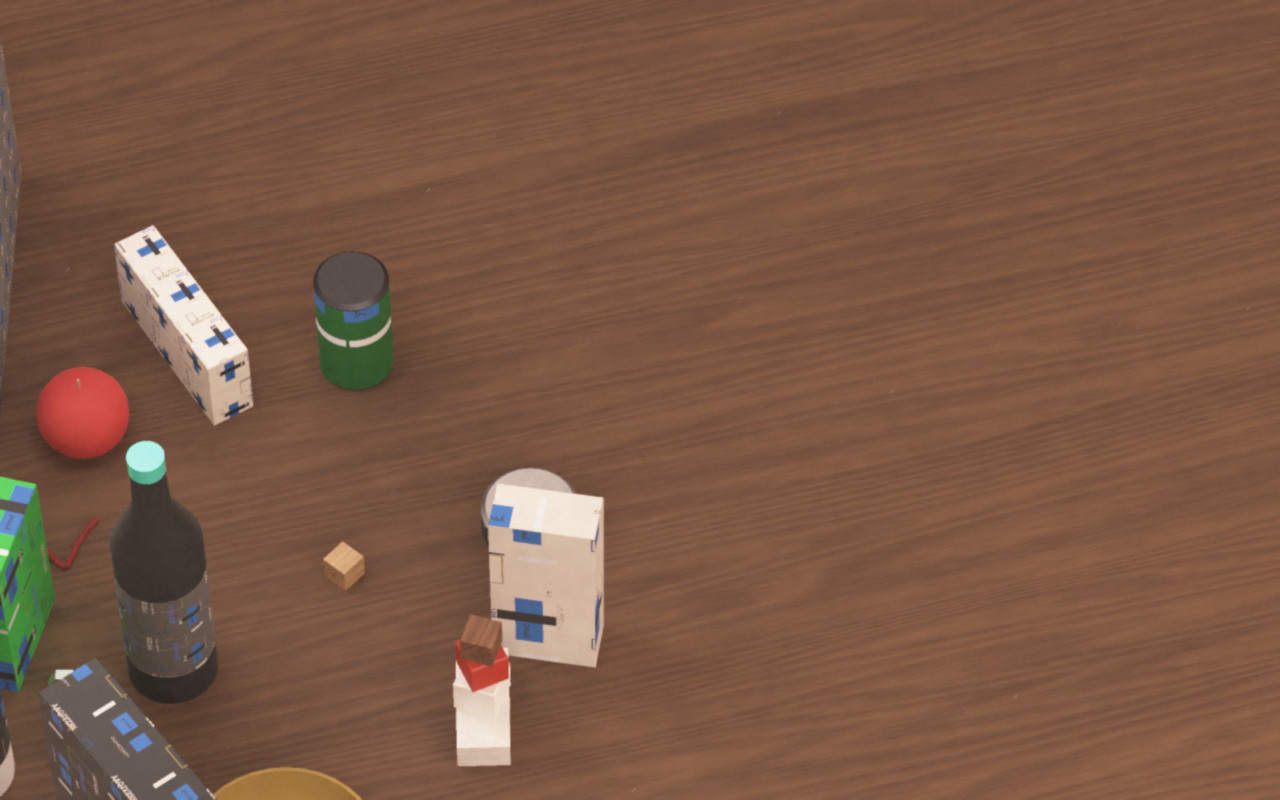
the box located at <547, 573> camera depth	3.89 m.
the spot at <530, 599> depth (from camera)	3.92 m.
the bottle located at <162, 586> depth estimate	3.83 m.
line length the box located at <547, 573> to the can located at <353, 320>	0.33 m.
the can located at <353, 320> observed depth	4.08 m.
